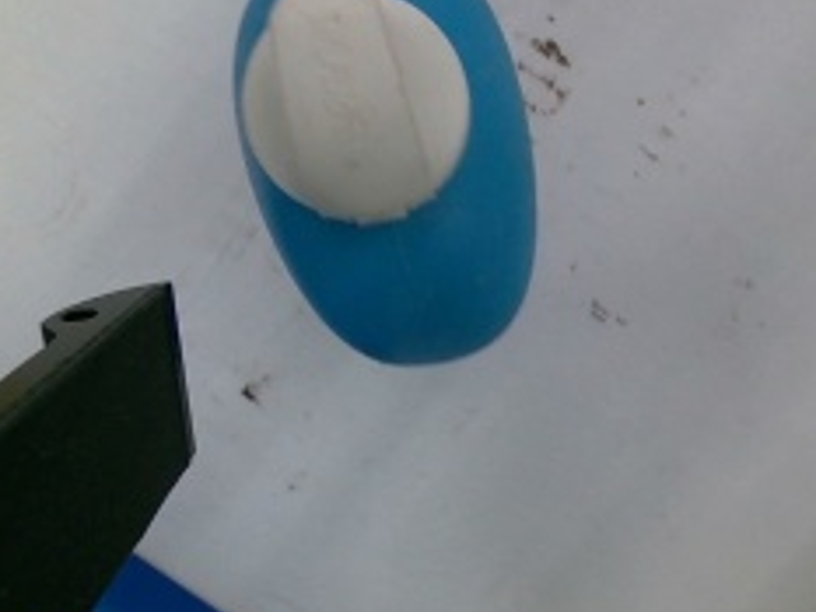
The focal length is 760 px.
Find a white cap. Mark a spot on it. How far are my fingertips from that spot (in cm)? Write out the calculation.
Where the fingertips would meet: at (548, 307), depth ~ 11.2 cm
White cap: at (351, 82), depth ~ 9.9 cm
Forward = object depth - fingertip depth = 9.9 - 11.2 = -1.3 cm
Right of the fingertips ~ -2.7 cm
Down from the fingertips ~ -3.0 cm
Total distance = sqrt(forward**2 + right**2 + down**2) = sqrt((-1.3)**2 + (-2.7)**2 + (-3.0)**2) = 4.2 cm
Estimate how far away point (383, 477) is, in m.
0.314
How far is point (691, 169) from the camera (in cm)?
29.7
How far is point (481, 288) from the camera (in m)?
0.142
